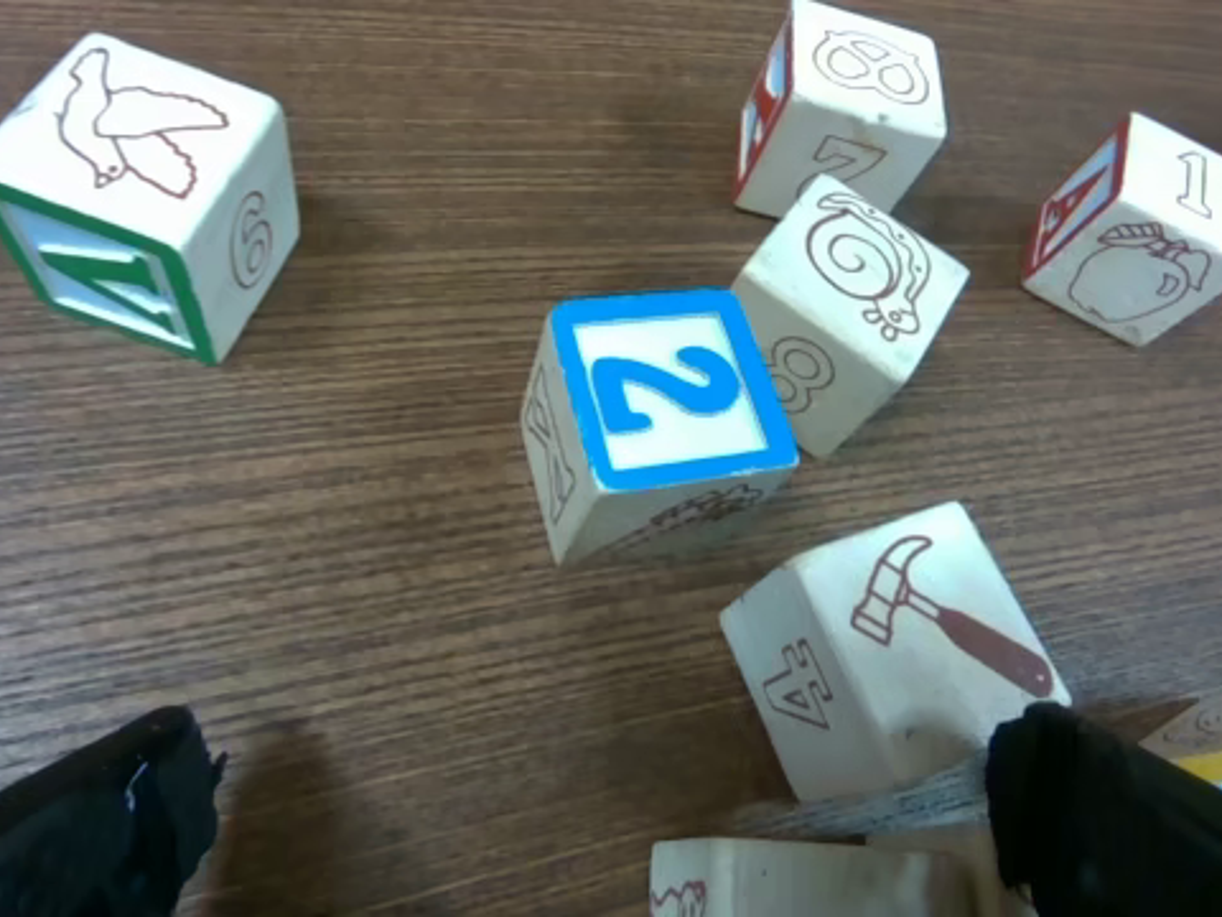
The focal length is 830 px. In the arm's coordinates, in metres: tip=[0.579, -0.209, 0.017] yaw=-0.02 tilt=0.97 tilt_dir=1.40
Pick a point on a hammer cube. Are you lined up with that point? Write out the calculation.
Hammer cube: pixel (889, 650)
Going straight down, the gripper lands at: (560, 782)
Error right in the picture ~ 0.037 m
Error up in the picture ~ 0.013 m
Picture right, in the arm's axes = (cos(yaw), sin(yaw)) = (cos(-0.02), sin(-0.02)) = (1.000, -0.020)
Picture up, in the arm's axes = (-sin(yaw), cos(yaw)) = (0.020, 1.000)
Move = error right * picture right + error up * picture up = 0.037 * (1.000, -0.020) + 0.013 * (0.020, 1.000) = (0.037, 0.012) m
New position = tip + move = (0.579, -0.209) + (0.037, 0.012) = (0.616, -0.197) m
Distance to move = sqrt(0.037**2 + 0.012**2) = 0.039 m
Lined up (within 0.02 m)? 0.039 >= 0.02, so no
